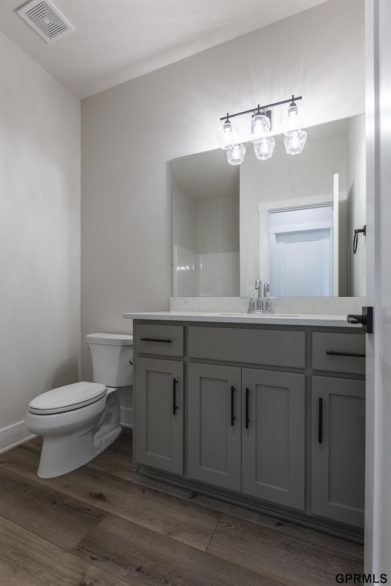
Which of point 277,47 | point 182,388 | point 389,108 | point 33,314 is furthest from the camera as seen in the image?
point 33,314

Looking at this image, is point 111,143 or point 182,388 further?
point 111,143

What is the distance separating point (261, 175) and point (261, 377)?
1253 mm

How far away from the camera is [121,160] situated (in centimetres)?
230

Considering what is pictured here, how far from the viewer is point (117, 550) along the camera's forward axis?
112 cm

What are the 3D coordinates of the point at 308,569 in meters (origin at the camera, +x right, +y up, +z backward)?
(0.41, -1.01, -1.04)

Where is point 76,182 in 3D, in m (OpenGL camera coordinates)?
(-1.03, 0.95, -2.47)

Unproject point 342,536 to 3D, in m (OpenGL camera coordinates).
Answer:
(0.60, -0.99, -1.16)

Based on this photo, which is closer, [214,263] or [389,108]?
[389,108]

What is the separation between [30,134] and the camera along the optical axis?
6.81ft

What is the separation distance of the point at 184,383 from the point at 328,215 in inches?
48.5

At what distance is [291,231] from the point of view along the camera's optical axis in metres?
1.72

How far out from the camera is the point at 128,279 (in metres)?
2.26

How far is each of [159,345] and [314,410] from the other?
2.57ft

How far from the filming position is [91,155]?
2461mm

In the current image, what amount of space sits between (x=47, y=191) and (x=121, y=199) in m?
0.55

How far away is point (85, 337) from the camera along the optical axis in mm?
2254

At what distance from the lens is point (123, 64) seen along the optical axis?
2121 millimetres

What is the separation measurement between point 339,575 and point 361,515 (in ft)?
0.70

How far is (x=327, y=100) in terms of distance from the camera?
1.66 metres

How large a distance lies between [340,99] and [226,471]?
6.79 feet

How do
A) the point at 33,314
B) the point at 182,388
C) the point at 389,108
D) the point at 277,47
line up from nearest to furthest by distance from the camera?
the point at 389,108 → the point at 182,388 → the point at 277,47 → the point at 33,314
